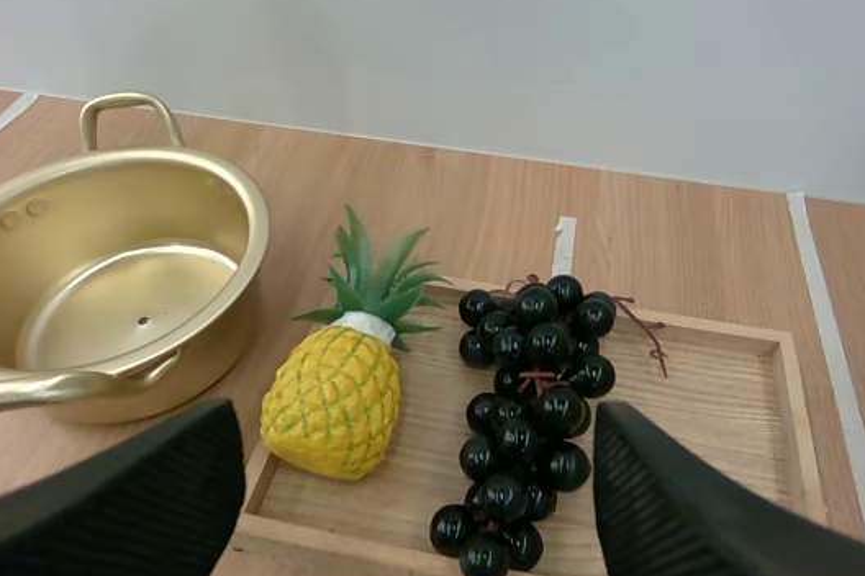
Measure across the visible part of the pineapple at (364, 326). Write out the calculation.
True span ≈ 12.6 cm
Endpoints: (306, 469), (401, 239)
Apparent span = sqrt((401 - 306)^2 + (469 - 239)^2) = 249 px
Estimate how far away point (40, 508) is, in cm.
7.1
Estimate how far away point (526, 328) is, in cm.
30.4
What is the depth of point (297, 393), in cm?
27.1
